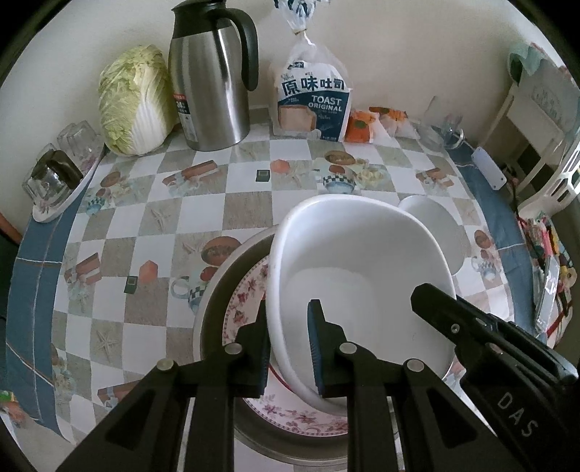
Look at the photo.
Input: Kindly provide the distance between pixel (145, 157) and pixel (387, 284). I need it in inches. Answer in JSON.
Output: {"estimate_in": 17.6}
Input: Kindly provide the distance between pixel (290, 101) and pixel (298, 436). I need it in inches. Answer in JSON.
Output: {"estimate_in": 16.3}
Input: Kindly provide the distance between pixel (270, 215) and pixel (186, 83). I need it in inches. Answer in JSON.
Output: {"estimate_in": 9.5}
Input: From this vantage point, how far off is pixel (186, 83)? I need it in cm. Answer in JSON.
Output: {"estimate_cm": 23.3}
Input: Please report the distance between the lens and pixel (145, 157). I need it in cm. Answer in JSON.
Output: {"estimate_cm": 33.9}
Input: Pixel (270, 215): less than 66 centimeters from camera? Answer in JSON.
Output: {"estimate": true}
